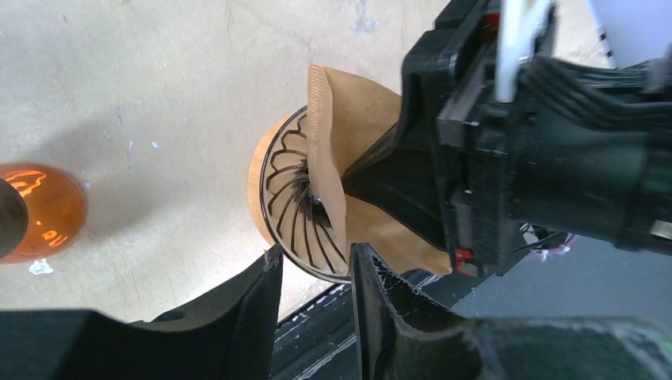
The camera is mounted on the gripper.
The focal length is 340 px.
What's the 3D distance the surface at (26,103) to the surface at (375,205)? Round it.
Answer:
Around 34 centimeters, point to point.
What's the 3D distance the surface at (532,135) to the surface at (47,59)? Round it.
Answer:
Around 40 centimeters, point to point.
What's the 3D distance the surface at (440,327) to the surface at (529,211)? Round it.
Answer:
Around 7 centimeters, point to point.
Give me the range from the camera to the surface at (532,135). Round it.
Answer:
About 11 centimeters from the camera.
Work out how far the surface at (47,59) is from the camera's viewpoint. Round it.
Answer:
Around 31 centimeters.
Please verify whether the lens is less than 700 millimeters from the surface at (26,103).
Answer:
yep
